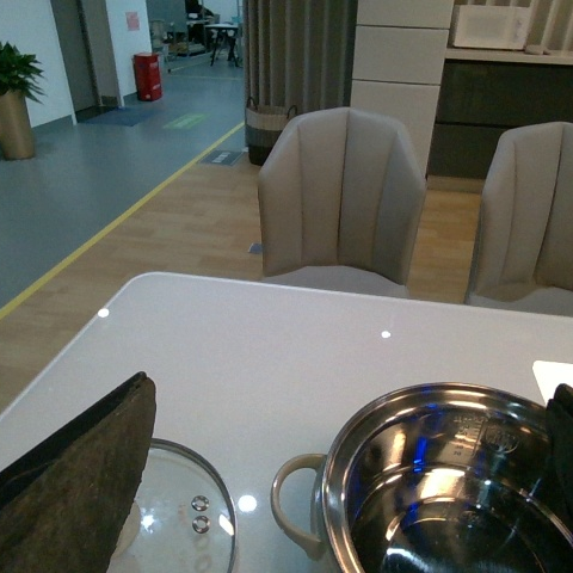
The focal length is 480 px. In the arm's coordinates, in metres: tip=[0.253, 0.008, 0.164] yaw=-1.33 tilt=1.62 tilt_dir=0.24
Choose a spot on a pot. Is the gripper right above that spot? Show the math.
Pot: pixel (426, 395)
Where the gripper would land: below the picture
Error right in the picture ≈ 0.100 m
Error up in the picture ≈ 0.242 m
Picture right, in the arm's axes = (cos(yaw), sin(yaw)) = (cos(-1.33), sin(-1.33)) = (0.238, -0.971)
Picture up, in the arm's axes = (-sin(yaw), cos(yaw)) = (0.971, 0.238)
Move = error right * picture right + error up * picture up = 0.100 * (0.238, -0.971) + 0.242 * (0.971, 0.238) = (0.259, -0.040) m
Target = tip + move = (0.253, 0.008) + (0.259, -0.040) = (0.512, -0.032) m
Distance to move = sqrt(0.259^2 + (-0.040)^2) = 0.262 m
Lined up (within 0.02 m)? 0.262 >= 0.02, so no
